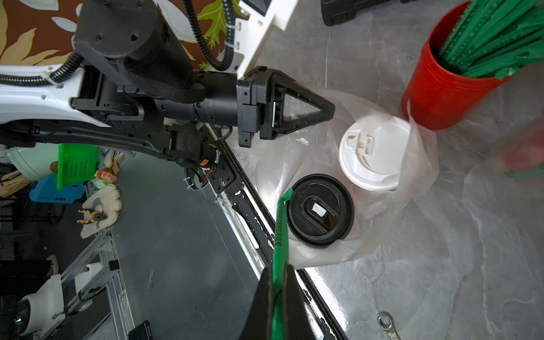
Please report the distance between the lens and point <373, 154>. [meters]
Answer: 0.223
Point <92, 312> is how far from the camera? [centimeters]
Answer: 68.3
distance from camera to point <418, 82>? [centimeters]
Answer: 29.5
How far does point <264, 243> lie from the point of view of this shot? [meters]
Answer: 0.451
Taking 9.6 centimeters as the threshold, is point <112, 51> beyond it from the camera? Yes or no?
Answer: yes
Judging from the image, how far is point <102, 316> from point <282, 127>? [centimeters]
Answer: 90.9
